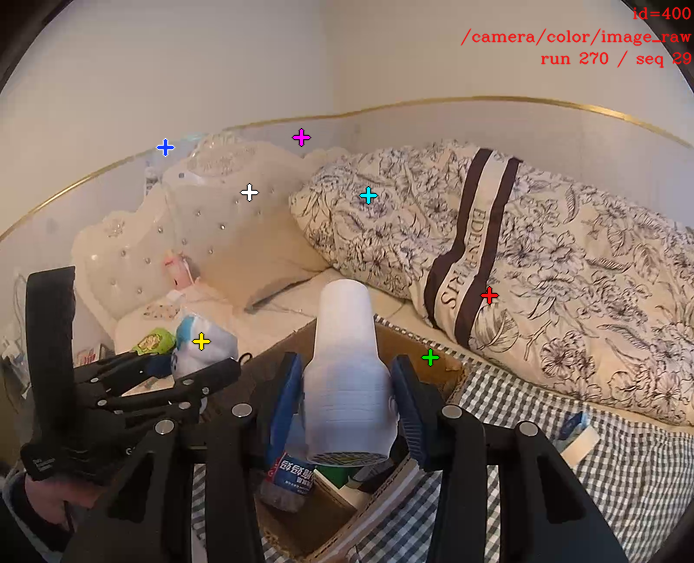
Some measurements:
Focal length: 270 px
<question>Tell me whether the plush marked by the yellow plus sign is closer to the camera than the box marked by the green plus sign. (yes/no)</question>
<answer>Yes</answer>
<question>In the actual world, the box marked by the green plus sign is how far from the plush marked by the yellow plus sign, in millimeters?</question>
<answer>248 mm</answer>
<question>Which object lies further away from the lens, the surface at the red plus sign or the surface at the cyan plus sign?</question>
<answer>The surface at the cyan plus sign</answer>
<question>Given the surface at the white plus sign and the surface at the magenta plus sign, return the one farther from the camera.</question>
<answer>The surface at the magenta plus sign</answer>
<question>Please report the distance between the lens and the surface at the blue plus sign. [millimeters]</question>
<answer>816 mm</answer>
